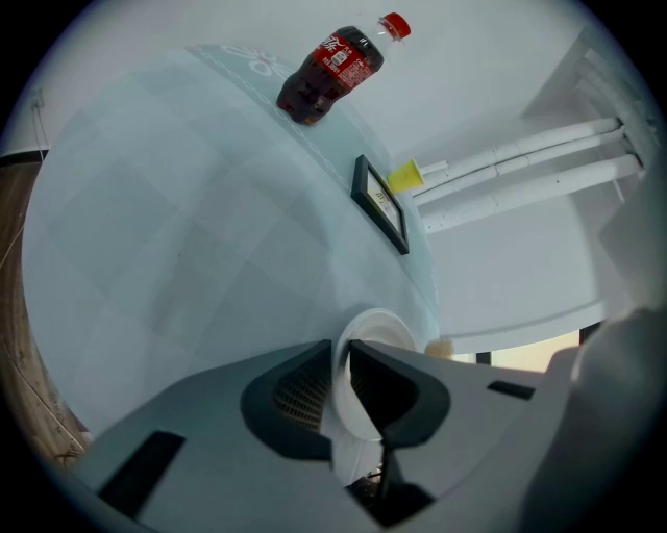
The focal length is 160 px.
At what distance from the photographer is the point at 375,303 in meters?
0.17

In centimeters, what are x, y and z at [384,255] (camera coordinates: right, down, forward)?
(7.0, -1.5, 21.3)

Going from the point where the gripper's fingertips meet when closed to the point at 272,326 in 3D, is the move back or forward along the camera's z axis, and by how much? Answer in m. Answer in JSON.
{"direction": "back", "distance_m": 0.027}

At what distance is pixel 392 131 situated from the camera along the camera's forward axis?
0.58 meters

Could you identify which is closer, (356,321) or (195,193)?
(195,193)

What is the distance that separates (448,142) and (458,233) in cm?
48.8

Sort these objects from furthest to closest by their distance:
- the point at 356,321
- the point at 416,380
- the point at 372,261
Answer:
1. the point at 372,261
2. the point at 356,321
3. the point at 416,380

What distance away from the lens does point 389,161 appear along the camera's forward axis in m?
0.44

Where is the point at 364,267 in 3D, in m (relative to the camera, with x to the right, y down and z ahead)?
(0.033, 0.001, 0.167)

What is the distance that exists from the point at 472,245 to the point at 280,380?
2.871 feet

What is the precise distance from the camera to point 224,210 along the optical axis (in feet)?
0.25

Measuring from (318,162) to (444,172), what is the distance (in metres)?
0.67

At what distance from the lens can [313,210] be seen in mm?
130

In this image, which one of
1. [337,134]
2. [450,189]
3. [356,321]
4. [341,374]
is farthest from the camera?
[450,189]

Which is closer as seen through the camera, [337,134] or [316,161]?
[316,161]

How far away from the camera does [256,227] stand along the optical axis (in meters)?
0.09

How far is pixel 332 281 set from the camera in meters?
0.13

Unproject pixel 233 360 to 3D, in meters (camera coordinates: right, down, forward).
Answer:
(-0.049, 0.046, 0.063)

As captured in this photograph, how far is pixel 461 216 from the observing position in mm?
498

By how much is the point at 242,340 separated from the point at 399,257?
256mm

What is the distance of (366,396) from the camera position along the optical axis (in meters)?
0.08

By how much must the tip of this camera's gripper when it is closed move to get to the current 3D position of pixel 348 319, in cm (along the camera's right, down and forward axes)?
(0.5, -0.7, 2.3)

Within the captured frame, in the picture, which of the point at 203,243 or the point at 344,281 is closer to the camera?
the point at 203,243

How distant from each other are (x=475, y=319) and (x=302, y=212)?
91.6 cm

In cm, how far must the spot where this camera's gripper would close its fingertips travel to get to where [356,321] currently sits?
2.1

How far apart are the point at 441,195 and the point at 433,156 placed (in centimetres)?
30.7

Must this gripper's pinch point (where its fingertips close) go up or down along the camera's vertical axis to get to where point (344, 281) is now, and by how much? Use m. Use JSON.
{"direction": "up", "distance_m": 0.040}
